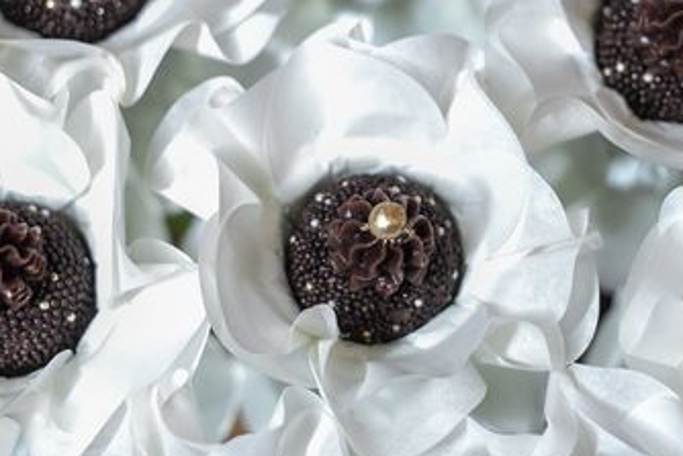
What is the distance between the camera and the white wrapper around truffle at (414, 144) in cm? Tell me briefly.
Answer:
About 40.0 centimeters.
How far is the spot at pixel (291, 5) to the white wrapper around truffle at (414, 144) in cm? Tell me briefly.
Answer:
Around 5.3 centimeters, point to point.
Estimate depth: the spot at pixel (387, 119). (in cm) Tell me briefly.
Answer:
About 39.7 centimeters from the camera.
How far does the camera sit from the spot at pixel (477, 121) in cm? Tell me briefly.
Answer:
Around 39.5 centimeters.
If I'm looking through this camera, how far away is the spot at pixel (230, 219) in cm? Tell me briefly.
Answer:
Estimated at 38.6 centimeters.
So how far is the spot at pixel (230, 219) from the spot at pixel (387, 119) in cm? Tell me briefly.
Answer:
Straight line: 3.3 centimeters.
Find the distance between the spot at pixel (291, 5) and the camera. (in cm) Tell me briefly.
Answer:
44.0 centimeters, roughly.
